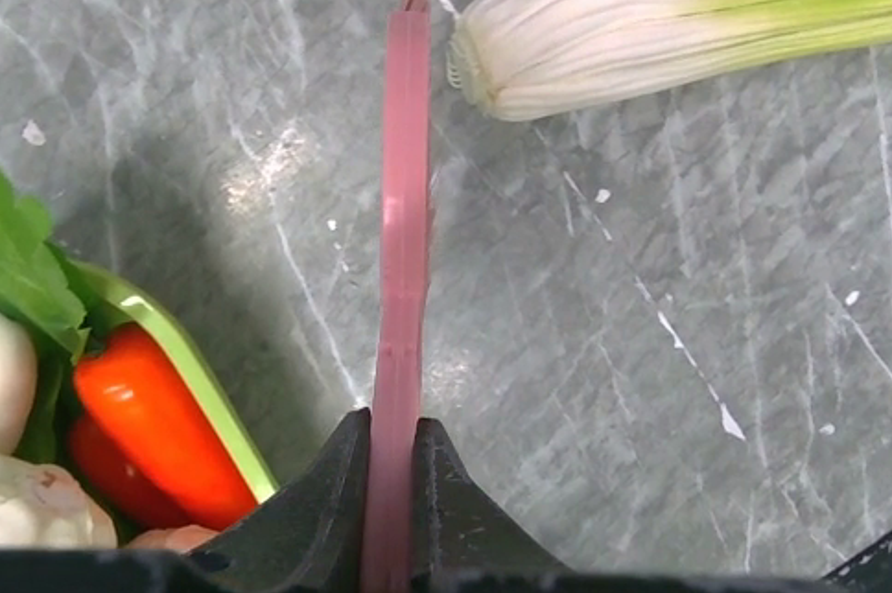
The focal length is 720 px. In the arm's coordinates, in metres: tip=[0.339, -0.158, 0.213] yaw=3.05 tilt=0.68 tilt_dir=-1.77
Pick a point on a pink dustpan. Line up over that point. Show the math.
Pink dustpan: at (391, 430)
Spot straight below the gripper: (384, 298)
Gap right in the picture ≈ -0.003 m
Gap up in the picture ≈ 0.009 m, ignoring height (the point only appears below the landing spot because of the viewpoint)
Picture right, in the arm's axes = (cos(yaw), sin(yaw)) = (cos(3.05), sin(3.05)) = (-0.996, 0.091)
Picture up, in the arm's axes = (-sin(yaw), cos(yaw)) = (-0.091, -0.996)
Move = gap right * picture right + gap up * picture up = -0.003 * (-0.996, 0.091) + 0.009 * (-0.091, -0.996) = (0.002, -0.009) m
New position = tip + move = (0.339, -0.158) + (0.002, -0.009) = (0.341, -0.167) m
Length of the move = sqrt(0.002^2 + (-0.009)^2) = 0.009 m
Already lined up (within 0.02 m)? 0.009 < 0.02, so yes
